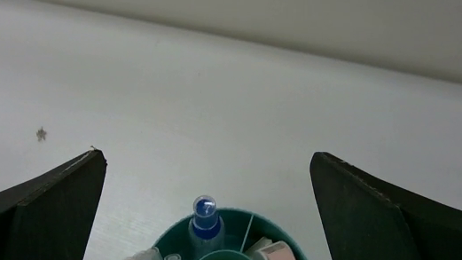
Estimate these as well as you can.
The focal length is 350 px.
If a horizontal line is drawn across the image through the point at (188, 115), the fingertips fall below it.
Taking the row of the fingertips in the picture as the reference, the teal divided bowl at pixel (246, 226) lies below it.
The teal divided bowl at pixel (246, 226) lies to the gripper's right.
